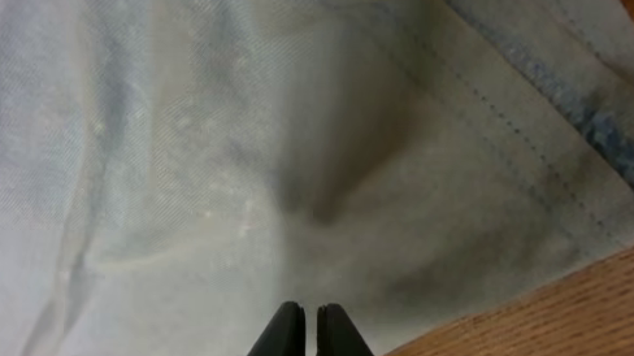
Q: please estimate depth for the spot at (218, 126)
A: 119 millimeters
Q: Depth estimate for the spot at (7, 273), please.
A: 166 millimeters
Q: How far does the spot at (313, 94) lie from the point of view of this shot?
A: 110 millimeters
Q: Where along the depth axis is the spot at (485, 209), counting from the camera?
A: 116 millimeters
Q: Along the viewing direction, how far away is the spot at (550, 78)?
A: 99 millimeters
Q: Is distance camera to the spot at (30, 222) smaller than 300 millimeters? (yes/no)
A: Yes
